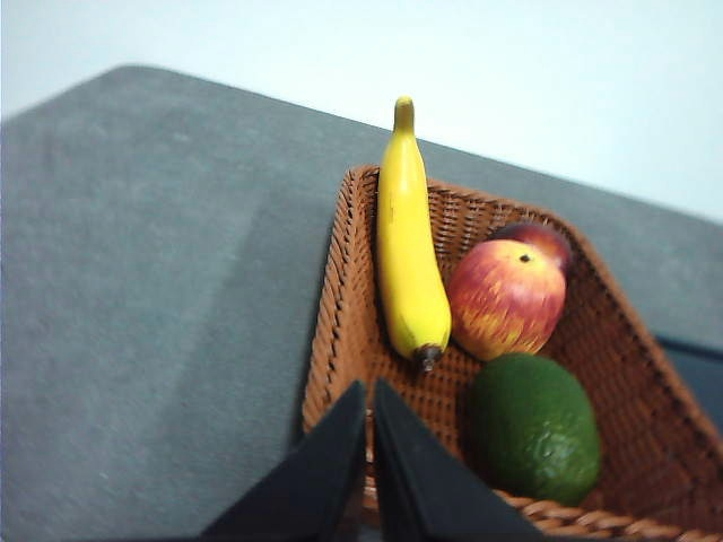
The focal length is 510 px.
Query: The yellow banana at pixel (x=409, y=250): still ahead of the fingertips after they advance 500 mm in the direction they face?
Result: nope
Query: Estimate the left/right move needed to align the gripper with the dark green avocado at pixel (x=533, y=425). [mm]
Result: right: 70 mm
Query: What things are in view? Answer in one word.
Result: Fruit
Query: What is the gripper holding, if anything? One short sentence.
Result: The gripper isn't holding anything.
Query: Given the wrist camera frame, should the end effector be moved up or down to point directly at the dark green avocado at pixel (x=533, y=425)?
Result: down
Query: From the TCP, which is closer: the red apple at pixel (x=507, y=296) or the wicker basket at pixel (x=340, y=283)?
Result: the wicker basket
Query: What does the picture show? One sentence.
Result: A brown wicker basket on a grey surface holds a banana, an avocado and round reddish fruit, with dark gripper fingers at the bottom edge.
